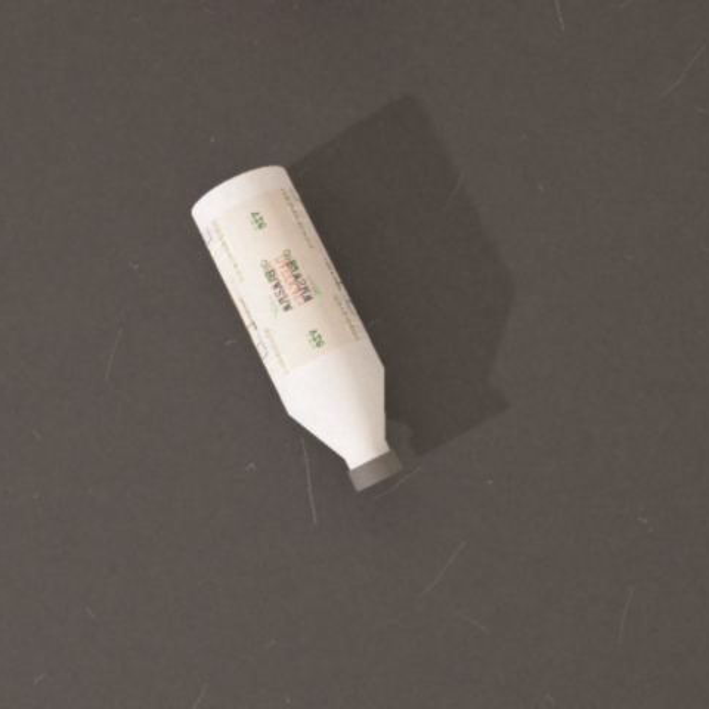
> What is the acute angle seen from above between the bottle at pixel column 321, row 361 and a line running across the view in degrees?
64
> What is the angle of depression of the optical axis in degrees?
84
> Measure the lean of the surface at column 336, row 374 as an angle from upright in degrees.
83
